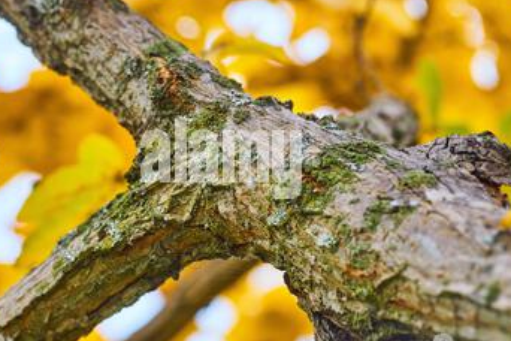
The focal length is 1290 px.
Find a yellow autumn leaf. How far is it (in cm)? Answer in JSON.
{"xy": [70, 196], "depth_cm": 74.1}
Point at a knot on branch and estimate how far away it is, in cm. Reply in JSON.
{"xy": [478, 157], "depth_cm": 57.2}
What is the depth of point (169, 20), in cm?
94.2
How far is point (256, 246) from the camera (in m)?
0.59
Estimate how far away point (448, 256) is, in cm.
50.9
